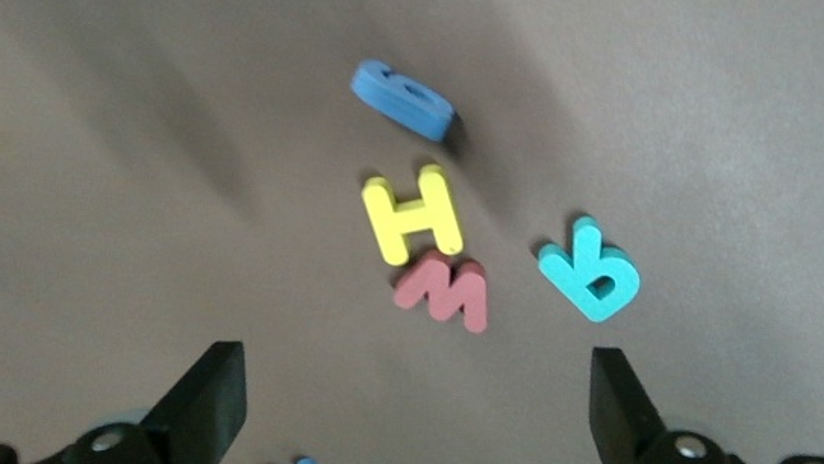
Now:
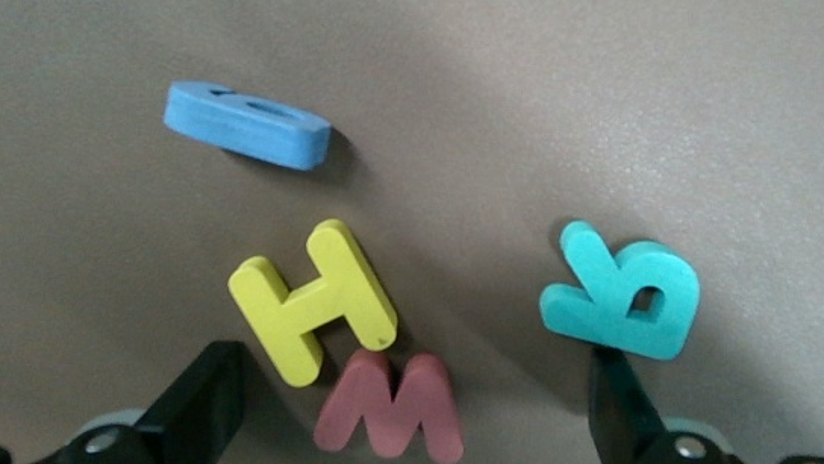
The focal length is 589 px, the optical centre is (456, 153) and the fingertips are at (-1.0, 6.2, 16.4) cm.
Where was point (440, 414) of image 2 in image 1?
[477, 301]
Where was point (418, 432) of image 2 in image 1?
[460, 310]
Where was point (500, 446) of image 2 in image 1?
[509, 329]
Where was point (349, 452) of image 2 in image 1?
[411, 311]
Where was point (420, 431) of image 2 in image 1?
[461, 309]
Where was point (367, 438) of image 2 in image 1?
[427, 306]
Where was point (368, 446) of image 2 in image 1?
[427, 311]
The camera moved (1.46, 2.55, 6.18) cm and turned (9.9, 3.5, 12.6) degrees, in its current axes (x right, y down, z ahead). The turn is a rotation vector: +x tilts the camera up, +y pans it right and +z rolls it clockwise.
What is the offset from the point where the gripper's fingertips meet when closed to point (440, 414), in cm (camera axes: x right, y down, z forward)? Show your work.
Same point in image 1: (477, 301)
Lens distortion: small
Without the rotation = (477, 301) rotated by (-9.9, -3.5, -12.6) degrees = (487, 409)
Shift in x = 487 - 440 = 47 px
Pixels from centre = 487 - 456 = 31 px
Depth = (focal length · move right - pixels from centre · move ahead) / shift = (589 · 1.46 - 31 · 6.18) / 47 = (859.94 - 191.58) / 47 = 668.36 / 47 = 14.2 cm
Right of the camera = (x - centre x) · depth / focal length = (440 - 456) · 14.2 / 589 = -0.4 cm
Down from the camera = (y - centre y) · depth / focal length = (414 - 153) · 14.2 / 589 = 6.3 cm
From the fingertips = (right, down, depth) - fingertips = (-0.4, 6.3, 14.2) - (-1.0, 6.2, 16.4) = (0.6, 0.1, -2.2) cm
Would closing now pinch that exact spot? yes
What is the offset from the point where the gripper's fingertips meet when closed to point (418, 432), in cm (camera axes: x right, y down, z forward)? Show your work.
Same point in image 1: (460, 310)
Lens distortion: small
Without the rotation = (460, 310) rotated by (-9.9, -3.5, -12.6) degrees = (471, 424)
Shift in x = 471 - 418 = 53 px
Pixels from centre = 471 - 456 = 15 px
Depth = (focal length · move right - pixels from centre · move ahead) / shift = (589 · 1.46 - 15 · 6.18) / 53 = (859.94 - 92.7) / 53 = 767.24 / 53 = 14.5 cm
Right of the camera = (x - centre x) · depth / focal length = (418 - 456) · 14.5 / 589 = -0.9 cm
Down from the camera = (y - centre y) · depth / focal length = (432 - 153) · 14.5 / 589 = 6.9 cm
From the fingertips = (right, down, depth) - fingertips = (-0.9, 6.9, 14.5) - (-1.0, 6.2, 16.4) = (0.1, 0.7, -1.9) cm
Would closing now pinch that exact spot? yes
